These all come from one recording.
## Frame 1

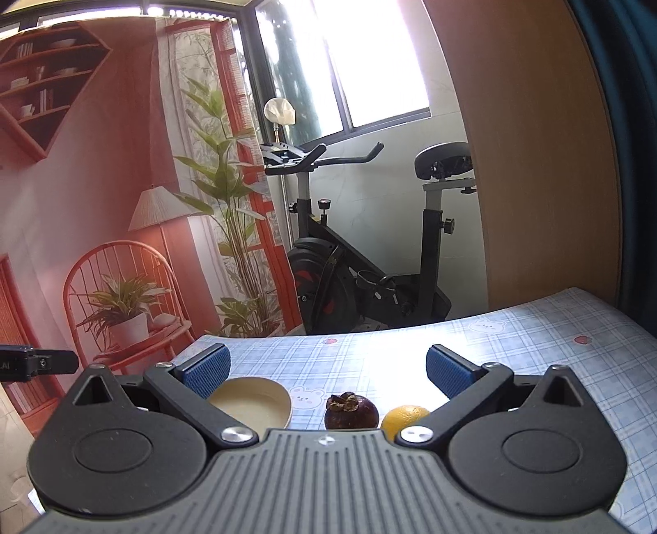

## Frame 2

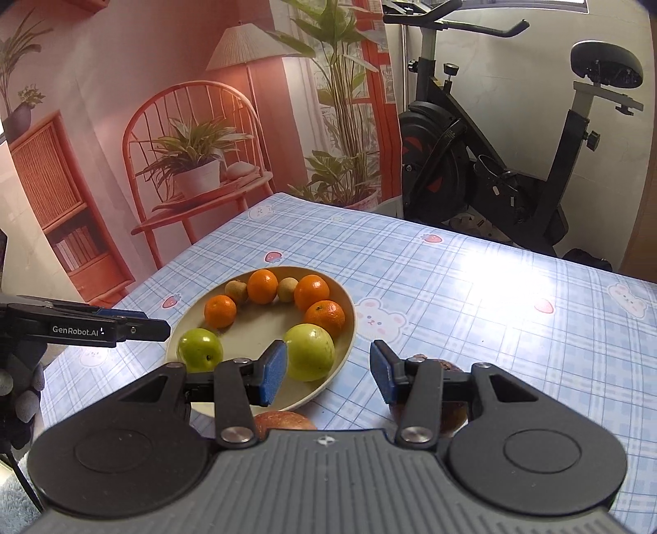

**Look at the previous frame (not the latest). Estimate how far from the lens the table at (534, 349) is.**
It's 36.2 cm away.

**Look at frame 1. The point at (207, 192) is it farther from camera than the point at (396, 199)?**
No

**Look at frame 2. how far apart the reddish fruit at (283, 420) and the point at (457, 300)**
That's roughly 21.8 cm.

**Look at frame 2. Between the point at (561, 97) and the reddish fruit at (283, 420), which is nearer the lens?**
Should be the reddish fruit at (283, 420).

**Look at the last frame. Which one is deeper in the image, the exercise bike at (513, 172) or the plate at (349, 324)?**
The exercise bike is further.

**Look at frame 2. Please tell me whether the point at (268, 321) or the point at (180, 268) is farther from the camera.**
Probably the point at (180, 268).

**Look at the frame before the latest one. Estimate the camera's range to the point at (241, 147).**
Roughly 112.9 cm from the viewpoint.

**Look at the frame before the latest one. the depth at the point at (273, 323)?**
126.0 cm or so.

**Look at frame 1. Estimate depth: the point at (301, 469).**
It's roughly 4.8 cm from the lens.

